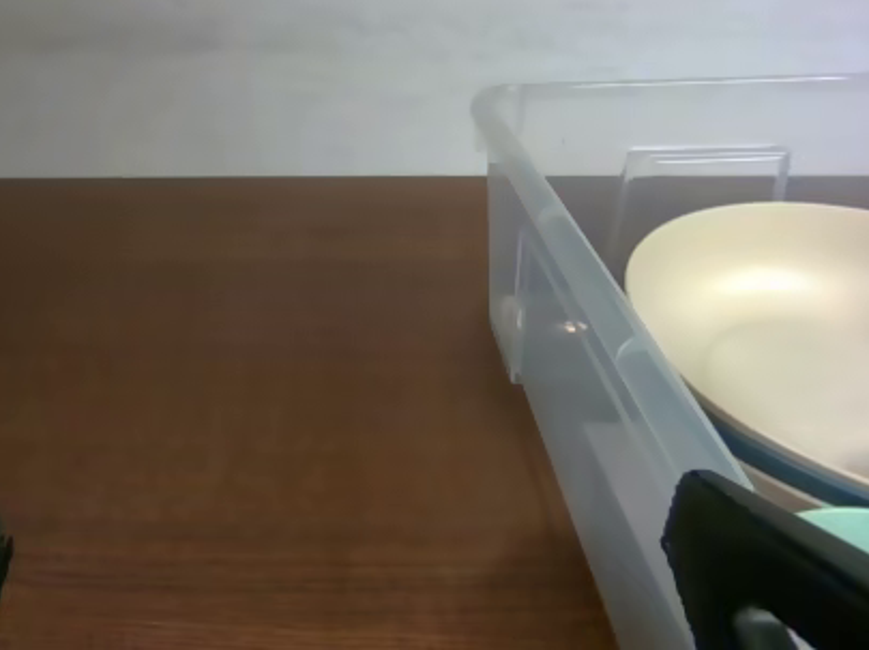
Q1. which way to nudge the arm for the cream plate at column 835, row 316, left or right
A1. right

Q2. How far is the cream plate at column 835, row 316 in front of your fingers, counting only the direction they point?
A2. 23.7 centimetres

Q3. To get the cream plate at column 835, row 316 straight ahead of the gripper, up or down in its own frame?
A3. down

